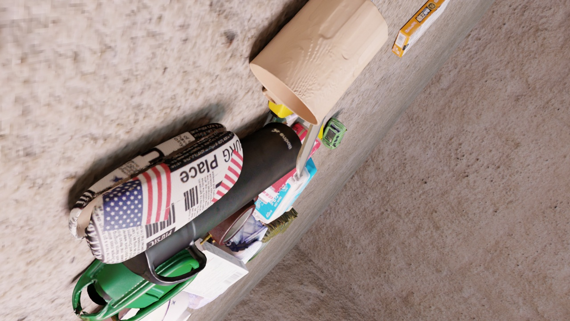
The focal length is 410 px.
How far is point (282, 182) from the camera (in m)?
0.624
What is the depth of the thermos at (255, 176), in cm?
44.9
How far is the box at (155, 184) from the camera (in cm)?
34.1
